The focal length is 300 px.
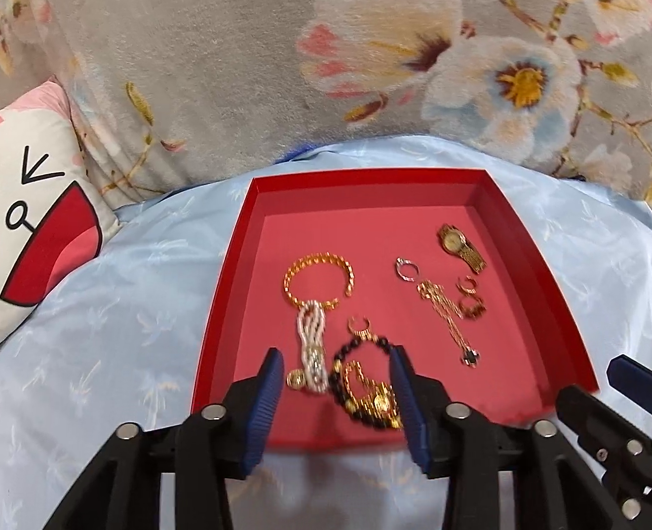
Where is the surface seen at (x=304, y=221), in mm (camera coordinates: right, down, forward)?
(-22, -45, 311)

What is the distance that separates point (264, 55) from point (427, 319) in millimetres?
315

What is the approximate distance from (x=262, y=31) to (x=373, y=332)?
0.32m

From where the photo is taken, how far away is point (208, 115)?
329 mm

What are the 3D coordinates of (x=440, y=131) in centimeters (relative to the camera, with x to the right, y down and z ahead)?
(14.2, -16.9, 33.5)

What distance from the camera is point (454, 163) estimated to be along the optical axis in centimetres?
32.2

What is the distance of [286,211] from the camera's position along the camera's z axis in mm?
320

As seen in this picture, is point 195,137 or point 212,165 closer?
point 195,137

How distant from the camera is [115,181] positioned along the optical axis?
0.41 metres

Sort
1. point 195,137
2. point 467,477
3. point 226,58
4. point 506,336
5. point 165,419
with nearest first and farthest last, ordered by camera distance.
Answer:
point 467,477
point 165,419
point 506,336
point 226,58
point 195,137

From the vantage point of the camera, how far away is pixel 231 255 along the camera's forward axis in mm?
224

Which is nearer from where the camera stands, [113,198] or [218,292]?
[218,292]

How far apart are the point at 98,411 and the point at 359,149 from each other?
0.39 meters

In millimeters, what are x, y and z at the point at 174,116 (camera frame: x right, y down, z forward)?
(-196, -193, 324)

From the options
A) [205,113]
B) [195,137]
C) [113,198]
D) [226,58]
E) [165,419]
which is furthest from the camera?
[113,198]

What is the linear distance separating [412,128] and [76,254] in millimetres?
464

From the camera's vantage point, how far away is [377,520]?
12.3cm

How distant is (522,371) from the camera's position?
0.18 m

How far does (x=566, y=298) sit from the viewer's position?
223mm

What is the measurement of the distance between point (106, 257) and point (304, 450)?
30.1 cm

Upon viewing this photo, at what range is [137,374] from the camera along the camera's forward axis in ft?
0.68

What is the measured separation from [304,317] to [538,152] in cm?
38.2

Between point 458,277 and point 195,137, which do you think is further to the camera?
point 195,137
